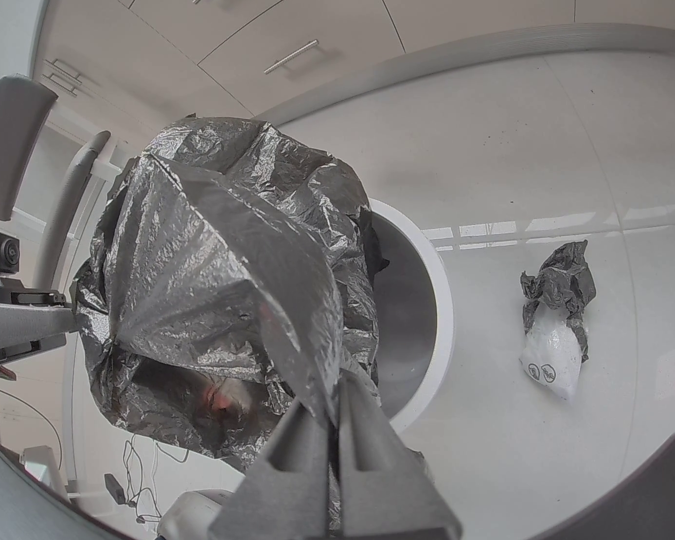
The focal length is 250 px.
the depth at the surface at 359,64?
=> 455 mm
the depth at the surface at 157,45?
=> 369 mm
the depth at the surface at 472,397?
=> 341 mm
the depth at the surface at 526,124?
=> 370 mm
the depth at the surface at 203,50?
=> 406 mm
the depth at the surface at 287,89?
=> 537 mm
